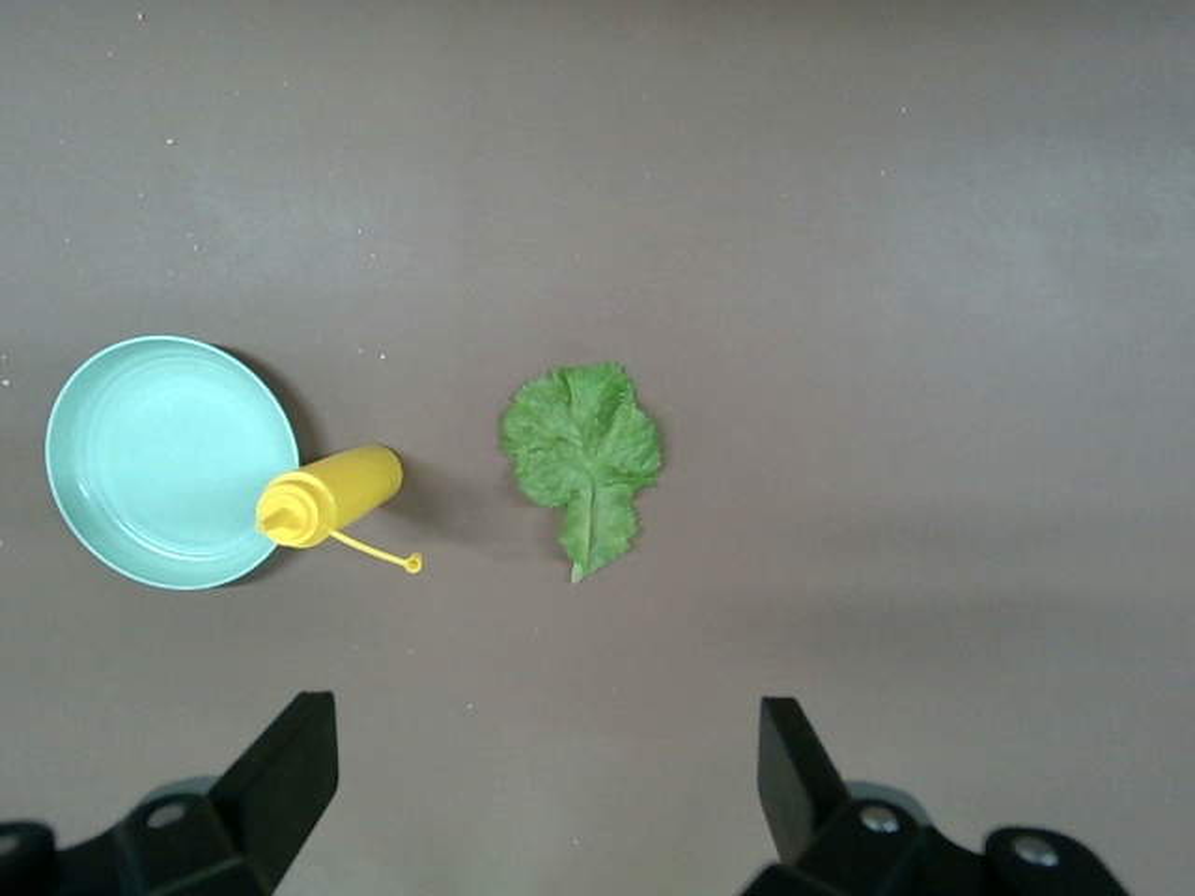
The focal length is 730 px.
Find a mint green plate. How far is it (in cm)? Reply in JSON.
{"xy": [168, 439], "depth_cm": 56.6}
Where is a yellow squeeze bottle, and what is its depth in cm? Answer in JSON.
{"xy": [318, 499], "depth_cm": 43.3}
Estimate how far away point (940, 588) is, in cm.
57.0
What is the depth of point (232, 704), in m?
0.605
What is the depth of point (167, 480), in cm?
57.1
